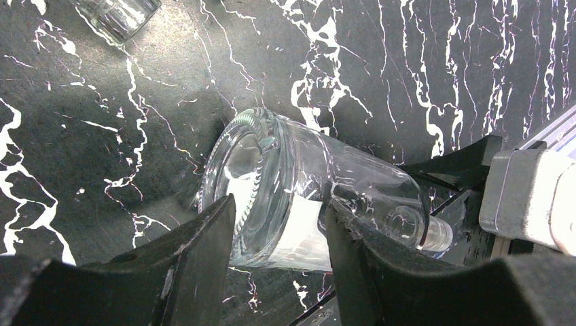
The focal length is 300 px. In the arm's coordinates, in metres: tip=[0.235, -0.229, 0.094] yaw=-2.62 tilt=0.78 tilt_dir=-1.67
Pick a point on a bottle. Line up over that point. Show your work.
Bottle: pixel (286, 169)
Where the gripper would land: (274, 198)
Gap right in the picture: about 0.009 m
Gap up in the picture: about 0.013 m
Picture right, in the arm's axes = (cos(yaw), sin(yaw)) = (cos(-2.62), sin(-2.62)) = (-0.867, -0.498)
Picture up, in the arm's axes = (-sin(yaw), cos(yaw)) = (0.498, -0.867)
Move = gap right * picture right + gap up * picture up = 0.009 * (-0.867, -0.498) + 0.013 * (0.498, -0.867) = (-0.001, -0.016) m
Target = tip + move = (0.235, -0.229) + (-0.001, -0.016) = (0.234, -0.245) m
Length of the move = sqrt((-0.001)^2 + (-0.016)^2) = 0.016 m
Lined up already (within 0.02 m)? 0.016 < 0.02, so yes
